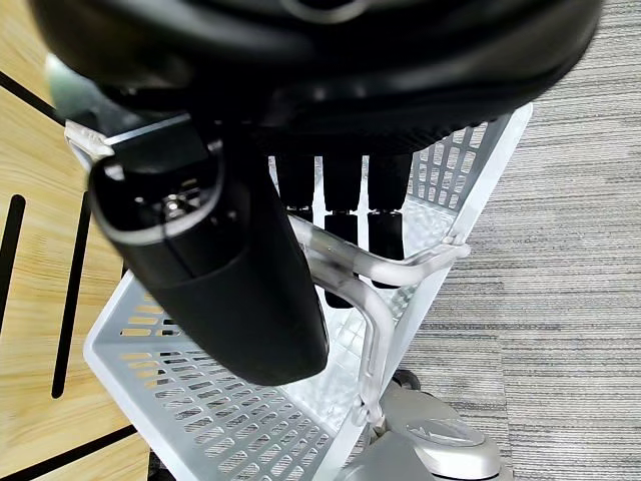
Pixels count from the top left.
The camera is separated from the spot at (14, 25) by 35.8cm.
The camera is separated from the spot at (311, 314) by 7.7cm.
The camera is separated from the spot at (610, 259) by 55.9cm.
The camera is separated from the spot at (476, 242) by 61.7cm.
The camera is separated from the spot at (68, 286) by 40.8cm.
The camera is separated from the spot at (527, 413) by 53.4cm.
